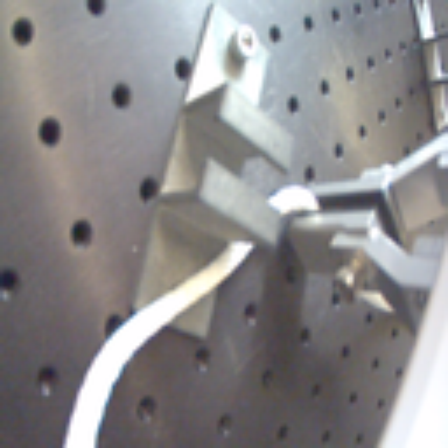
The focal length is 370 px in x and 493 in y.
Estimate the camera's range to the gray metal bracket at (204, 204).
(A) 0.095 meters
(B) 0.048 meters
A
